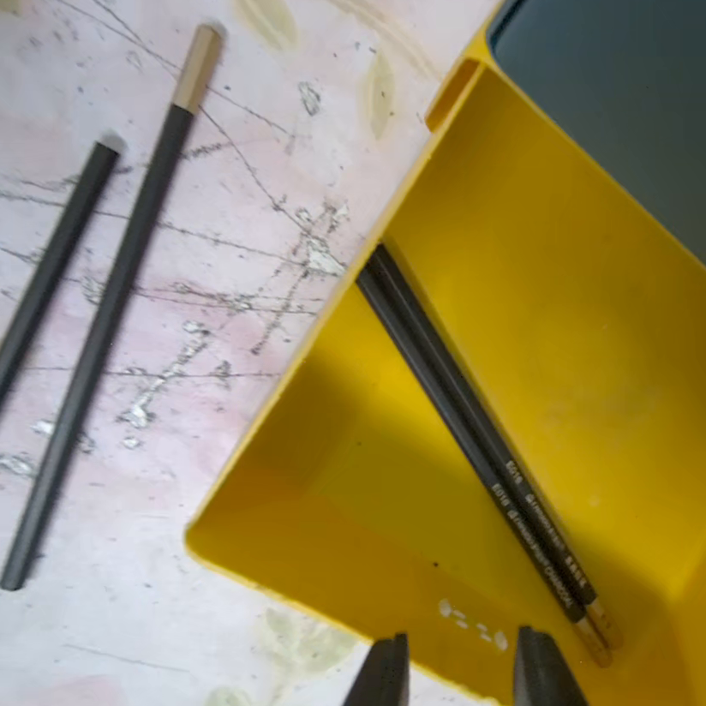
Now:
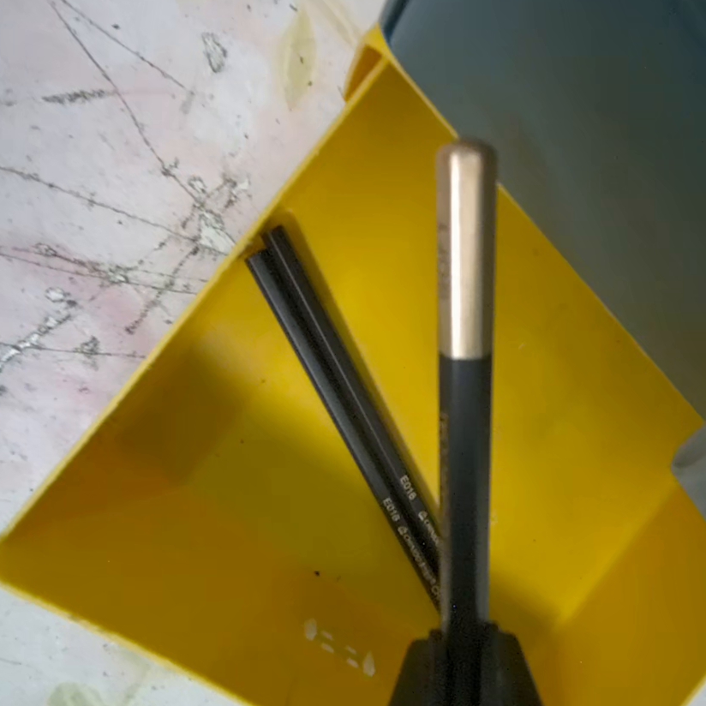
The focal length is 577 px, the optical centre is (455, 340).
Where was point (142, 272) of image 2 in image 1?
[262, 298]
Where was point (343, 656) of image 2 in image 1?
[476, 632]
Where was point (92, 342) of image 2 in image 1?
[224, 365]
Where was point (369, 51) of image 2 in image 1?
[468, 64]
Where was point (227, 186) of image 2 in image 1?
[328, 213]
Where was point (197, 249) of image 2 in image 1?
[307, 273]
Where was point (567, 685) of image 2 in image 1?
[688, 656]
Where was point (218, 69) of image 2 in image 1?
[313, 112]
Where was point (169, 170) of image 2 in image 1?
[279, 205]
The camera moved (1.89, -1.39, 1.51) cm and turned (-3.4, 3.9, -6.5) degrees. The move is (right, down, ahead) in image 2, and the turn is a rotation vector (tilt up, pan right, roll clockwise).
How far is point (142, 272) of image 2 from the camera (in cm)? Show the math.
In image 1: (262, 298)
Lens distortion: small
Without the rotation = (262, 298) rotated by (3.4, -3.9, 6.5) degrees = (224, 237)
Disparity in x = 224 - 142 = 82 px
Pixels from centre = 224 - 455 = -231 px
Depth = (focal length * move right - pixels from centre * move ahead) / disparity = (577 * 1.89 - (-231) * 1.51) / 82 = (1090.53 - (-348.81)) / 82 = 1439.34 / 82 = 17.6 cm
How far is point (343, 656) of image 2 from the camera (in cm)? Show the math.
In image 1: (476, 632)
Lens distortion: small, but non-square pixels can throw off triangulation
Depth by eye ≈ 17.8 cm
